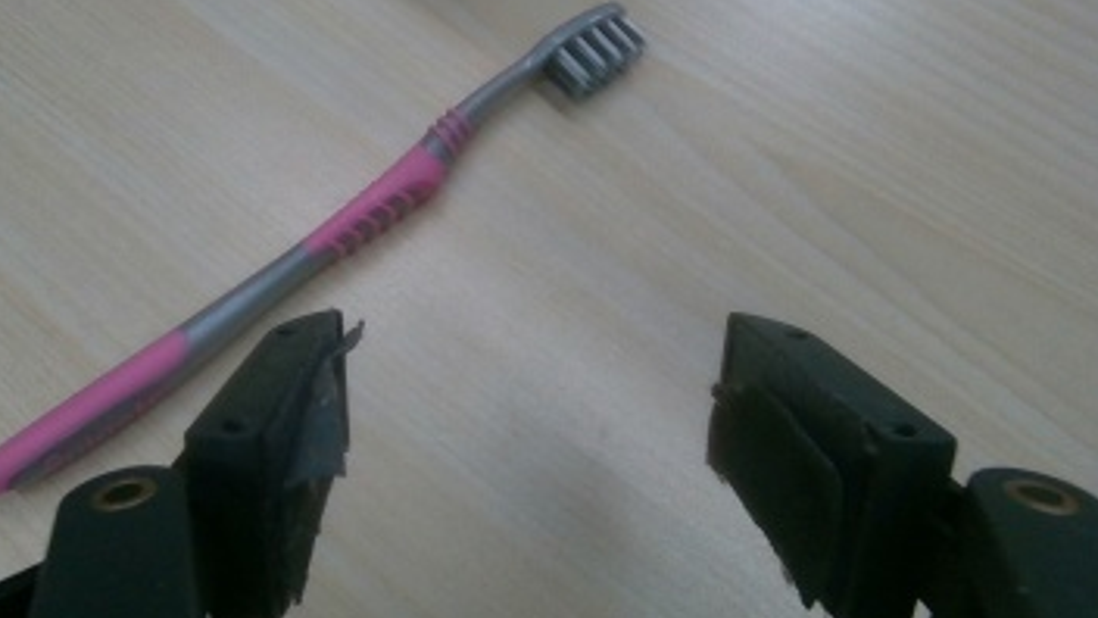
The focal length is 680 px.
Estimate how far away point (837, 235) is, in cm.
17.0
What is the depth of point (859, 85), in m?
0.186
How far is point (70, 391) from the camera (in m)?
0.149
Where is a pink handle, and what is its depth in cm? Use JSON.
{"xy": [120, 397], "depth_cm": 14.3}
